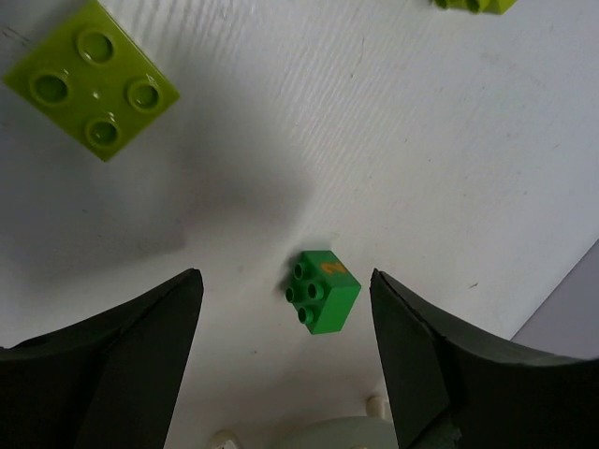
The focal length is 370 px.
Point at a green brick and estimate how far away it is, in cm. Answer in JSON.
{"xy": [88, 77], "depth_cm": 9.8}
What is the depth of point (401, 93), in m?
0.169
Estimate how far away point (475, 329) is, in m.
0.087
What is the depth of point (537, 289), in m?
0.390
